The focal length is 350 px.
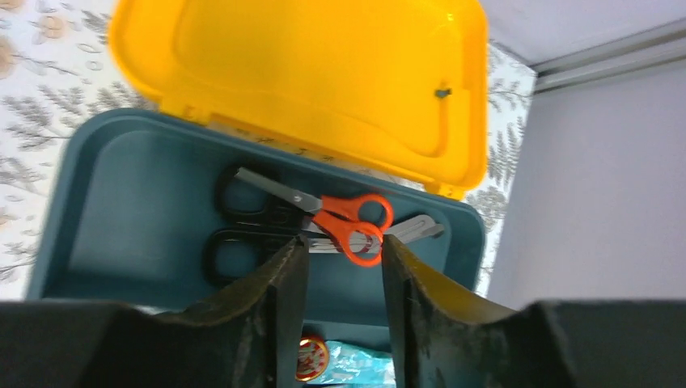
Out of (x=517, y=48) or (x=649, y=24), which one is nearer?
(x=649, y=24)

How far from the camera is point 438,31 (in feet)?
0.898

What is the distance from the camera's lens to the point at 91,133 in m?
0.129

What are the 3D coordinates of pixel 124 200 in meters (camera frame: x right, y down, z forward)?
(-0.097, 0.001, 0.151)

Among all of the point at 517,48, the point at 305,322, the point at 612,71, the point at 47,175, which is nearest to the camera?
the point at 305,322

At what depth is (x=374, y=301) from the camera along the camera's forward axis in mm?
210

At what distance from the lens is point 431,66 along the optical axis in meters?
0.266

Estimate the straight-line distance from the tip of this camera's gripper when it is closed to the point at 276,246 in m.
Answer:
0.050

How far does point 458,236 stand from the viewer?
231mm

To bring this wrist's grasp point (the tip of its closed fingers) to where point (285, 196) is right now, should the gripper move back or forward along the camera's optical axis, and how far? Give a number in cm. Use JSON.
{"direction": "forward", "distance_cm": 3.0}

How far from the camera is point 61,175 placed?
126mm

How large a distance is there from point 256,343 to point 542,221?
40.4 cm

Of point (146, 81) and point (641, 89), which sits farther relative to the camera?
point (641, 89)

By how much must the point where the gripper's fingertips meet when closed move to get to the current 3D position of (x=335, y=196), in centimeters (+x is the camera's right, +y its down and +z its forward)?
(-0.5, -1.9, 4.5)

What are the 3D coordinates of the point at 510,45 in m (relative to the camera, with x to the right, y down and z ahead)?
(0.189, -0.175, 0.398)

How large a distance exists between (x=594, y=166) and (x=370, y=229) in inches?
11.54

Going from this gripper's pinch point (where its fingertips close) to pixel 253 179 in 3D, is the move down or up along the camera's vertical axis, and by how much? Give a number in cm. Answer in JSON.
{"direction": "up", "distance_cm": 2.7}

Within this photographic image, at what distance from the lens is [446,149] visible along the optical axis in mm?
242

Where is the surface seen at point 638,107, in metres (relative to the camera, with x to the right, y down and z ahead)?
(0.283, -0.087, 0.334)

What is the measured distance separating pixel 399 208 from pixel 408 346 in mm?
138

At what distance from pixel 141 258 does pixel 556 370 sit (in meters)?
0.166

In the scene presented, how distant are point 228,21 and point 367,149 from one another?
10.9cm

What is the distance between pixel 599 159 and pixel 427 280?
358mm

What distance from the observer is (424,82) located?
260 millimetres

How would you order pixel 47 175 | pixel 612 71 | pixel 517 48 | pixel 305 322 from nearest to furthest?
1. pixel 305 322
2. pixel 47 175
3. pixel 612 71
4. pixel 517 48

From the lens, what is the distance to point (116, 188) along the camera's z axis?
0.149m

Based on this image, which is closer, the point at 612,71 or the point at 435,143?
the point at 435,143
